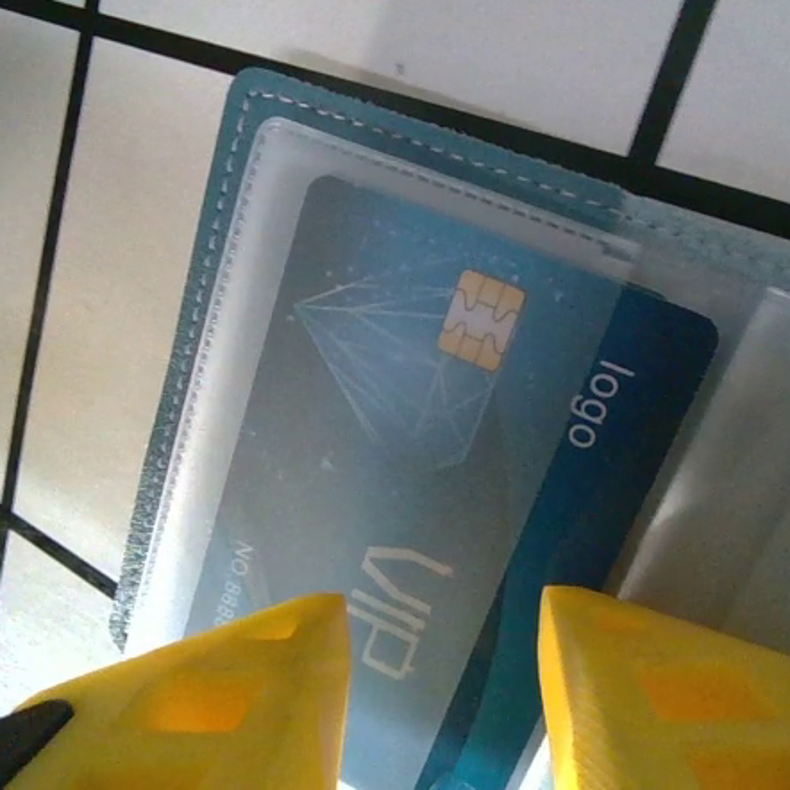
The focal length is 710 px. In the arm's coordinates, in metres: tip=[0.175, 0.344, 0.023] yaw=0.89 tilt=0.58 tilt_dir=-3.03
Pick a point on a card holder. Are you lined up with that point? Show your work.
Card holder: pixel (722, 361)
Spot straight below the gripper: (451, 620)
Offset right in the image ≈ 0.034 m
Offset up in the image ≈ 0.035 m
Image right, in the arm's axes = (cos(yaw), sin(yaw)) = (cos(0.89), sin(0.89)) = (0.629, 0.777)
Image up, in the arm's axes = (-sin(yaw), cos(yaw)) = (-0.777, 0.629)
Move = offset right · image right + offset up · image up = 0.034 · (0.629, 0.777) + 0.035 · (-0.777, 0.629) = (-0.006, 0.048) m
Target = tip + move = (0.175, 0.344) + (-0.006, 0.048) = (0.169, 0.392) m
Distance to move = √((-0.006)² + 0.048²) = 0.048 m
Lined up (within 0.02 m)? 0.048 ≥ 0.02, so no
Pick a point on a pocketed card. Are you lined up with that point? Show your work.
Pocketed card: pixel (469, 401)
Spot straight below the gripper: (451, 620)
Offset right in the image ≈ 0.004 m
Offset up in the image ≈ 0.030 m
Image right, in the arm's axes = (cos(yaw), sin(yaw)) = (cos(0.89), sin(0.89)) = (0.629, 0.777)
Image up, in the arm's axes = (-sin(yaw), cos(yaw)) = (-0.777, 0.629)
Move = offset right · image right + offset up · image up = 0.004 · (0.629, 0.777) + 0.030 · (-0.777, 0.629) = (-0.021, 0.022) m
Target = tip + move = (0.175, 0.344) + (-0.021, 0.022) = (0.154, 0.366) m
Distance to move = √((-0.021)² + 0.022²) = 0.030 m
Lined up (within 0.02 m)? 0.030 ≥ 0.02, so no
